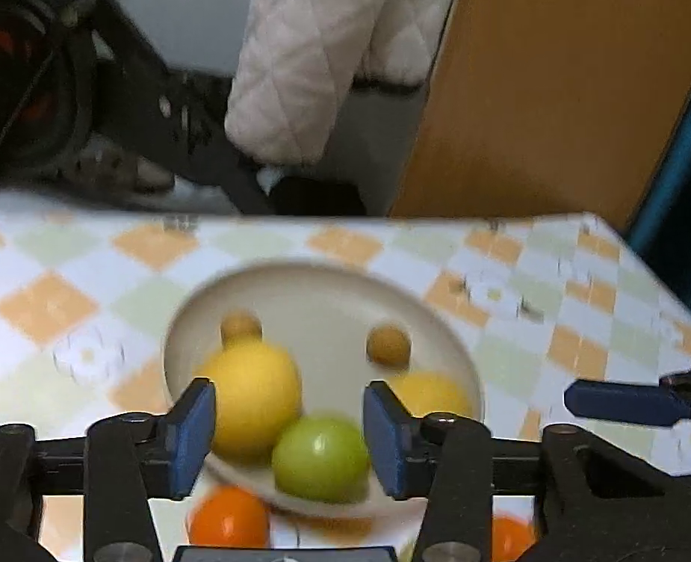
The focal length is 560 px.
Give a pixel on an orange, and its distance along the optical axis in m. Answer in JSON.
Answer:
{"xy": [228, 516], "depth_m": 0.226}

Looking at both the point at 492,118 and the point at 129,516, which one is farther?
the point at 492,118

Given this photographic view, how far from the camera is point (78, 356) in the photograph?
1.012ft

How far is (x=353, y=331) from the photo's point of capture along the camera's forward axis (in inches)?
14.90

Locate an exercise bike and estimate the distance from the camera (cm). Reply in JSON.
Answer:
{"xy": [38, 69], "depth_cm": 95.8}

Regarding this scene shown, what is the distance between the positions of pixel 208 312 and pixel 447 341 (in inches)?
6.20

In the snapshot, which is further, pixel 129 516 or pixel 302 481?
pixel 302 481

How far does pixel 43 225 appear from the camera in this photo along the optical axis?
39.4cm

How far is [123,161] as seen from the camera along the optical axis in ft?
4.234

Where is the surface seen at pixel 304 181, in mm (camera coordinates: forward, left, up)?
(1356, 99, 242)

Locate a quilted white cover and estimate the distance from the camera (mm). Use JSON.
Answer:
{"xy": [352, 2], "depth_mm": 676}

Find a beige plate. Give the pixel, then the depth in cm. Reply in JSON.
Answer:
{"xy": [321, 294], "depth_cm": 39.2}

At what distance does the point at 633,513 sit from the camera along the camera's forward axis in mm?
66

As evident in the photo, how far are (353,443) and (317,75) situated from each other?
0.594 meters

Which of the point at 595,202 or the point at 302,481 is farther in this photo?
the point at 595,202

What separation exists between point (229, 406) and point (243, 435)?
1.5 centimetres

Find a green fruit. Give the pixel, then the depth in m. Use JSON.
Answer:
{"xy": [321, 458], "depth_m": 0.253}

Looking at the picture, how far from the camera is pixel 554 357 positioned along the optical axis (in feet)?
1.371

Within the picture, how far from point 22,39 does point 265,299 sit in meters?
0.958

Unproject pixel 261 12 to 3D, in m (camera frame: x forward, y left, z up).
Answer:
(0.728, 0.113, 0.383)

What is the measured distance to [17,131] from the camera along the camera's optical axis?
1.071 metres

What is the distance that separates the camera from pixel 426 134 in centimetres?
66.0
